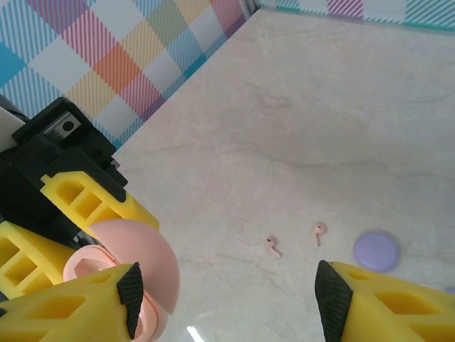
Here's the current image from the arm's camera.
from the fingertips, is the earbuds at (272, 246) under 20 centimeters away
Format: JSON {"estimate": false}
